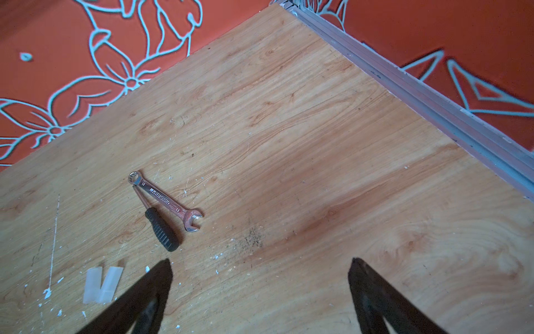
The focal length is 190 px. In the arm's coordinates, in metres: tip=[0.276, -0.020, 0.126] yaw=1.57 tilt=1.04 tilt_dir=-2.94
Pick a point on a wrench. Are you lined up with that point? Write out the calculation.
Wrench: at (166, 199)
Going straight down, the gripper lands at: (295, 274)
Offset right in the picture ≈ -0.177 m
Offset up in the picture ≈ 0.091 m
Picture right, in the arm's axes = (cos(yaw), sin(yaw)) = (cos(1.57), sin(1.57)) = (0.001, 1.000)
Picture up, in the arm's axes = (-sin(yaw), cos(yaw)) = (-1.000, 0.001)
Move = offset right × picture right + offset up × picture up = -0.177 × (0.001, 1.000) + 0.091 × (-1.000, 0.001) = (-0.091, -0.177) m
Goal = tip + move = (0.276, -0.020) + (-0.091, -0.177) = (0.185, -0.197) m
Length of the move = √((-0.091)² + (-0.177)²) = 0.199 m
Lined up (within 0.02 m)? 0.199 ≥ 0.02, so no
